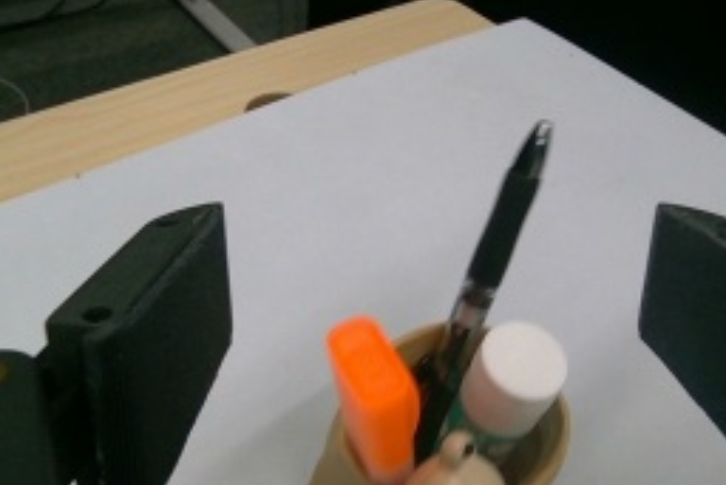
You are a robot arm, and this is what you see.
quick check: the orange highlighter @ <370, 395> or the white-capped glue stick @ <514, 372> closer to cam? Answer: Should be the orange highlighter.
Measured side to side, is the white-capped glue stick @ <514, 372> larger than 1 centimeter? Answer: yes
